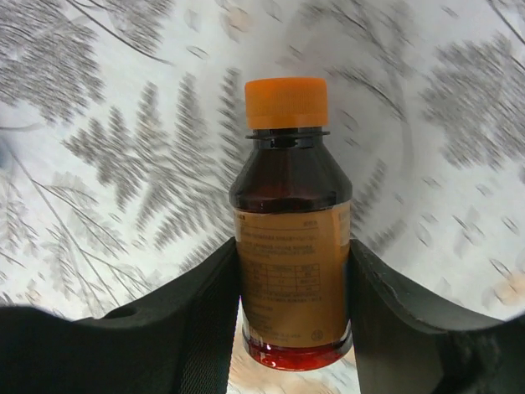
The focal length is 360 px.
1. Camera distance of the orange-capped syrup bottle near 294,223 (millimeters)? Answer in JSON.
{"value_mm": 116}
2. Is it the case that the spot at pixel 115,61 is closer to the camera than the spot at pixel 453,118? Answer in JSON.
{"value": false}
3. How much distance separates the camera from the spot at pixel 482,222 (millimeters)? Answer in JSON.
{"value_mm": 144}
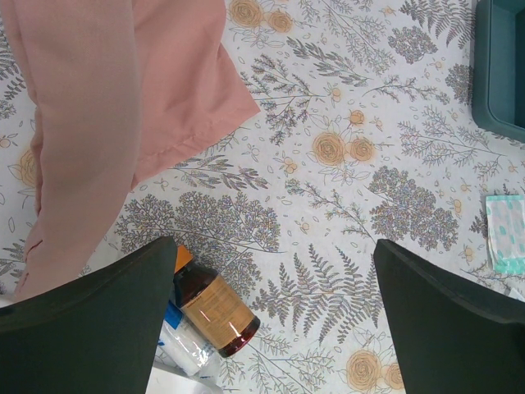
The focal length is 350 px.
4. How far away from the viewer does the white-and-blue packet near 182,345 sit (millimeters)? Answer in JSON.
{"value_mm": 294}
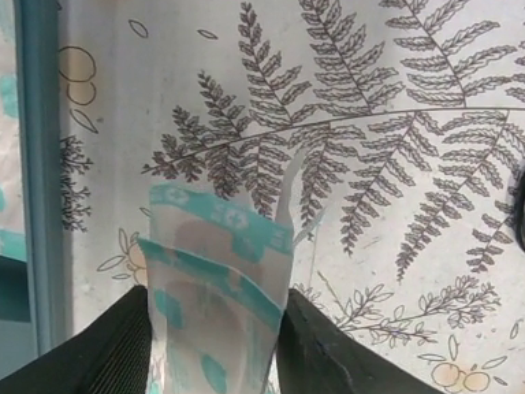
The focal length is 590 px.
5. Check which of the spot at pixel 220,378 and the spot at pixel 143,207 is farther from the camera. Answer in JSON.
{"value": "spot at pixel 143,207"}
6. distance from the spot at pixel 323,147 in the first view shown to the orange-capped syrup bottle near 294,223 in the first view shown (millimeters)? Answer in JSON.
{"value_mm": 30}
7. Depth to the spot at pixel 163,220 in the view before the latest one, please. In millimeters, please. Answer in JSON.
{"value_mm": 338}
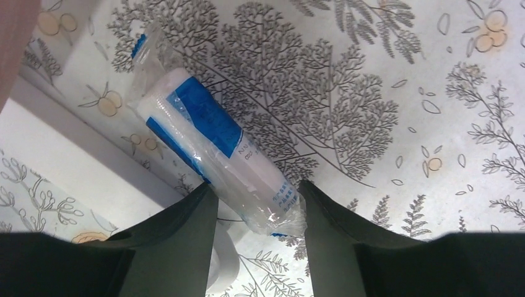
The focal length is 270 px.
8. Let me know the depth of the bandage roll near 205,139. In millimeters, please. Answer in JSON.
{"value_mm": 115}
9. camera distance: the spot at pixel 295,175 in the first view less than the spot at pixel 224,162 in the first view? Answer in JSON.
{"value": true}
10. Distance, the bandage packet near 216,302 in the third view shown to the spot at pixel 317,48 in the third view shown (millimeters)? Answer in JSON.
{"value_mm": 72}
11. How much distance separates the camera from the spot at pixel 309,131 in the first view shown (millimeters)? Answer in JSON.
{"value_mm": 120}
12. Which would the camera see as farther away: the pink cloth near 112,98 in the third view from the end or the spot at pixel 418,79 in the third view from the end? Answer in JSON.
{"value": "spot at pixel 418,79 in the third view from the end"}
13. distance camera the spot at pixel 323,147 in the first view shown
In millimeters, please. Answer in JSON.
{"value_mm": 126}
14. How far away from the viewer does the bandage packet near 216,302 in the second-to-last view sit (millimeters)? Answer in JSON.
{"value_mm": 135}
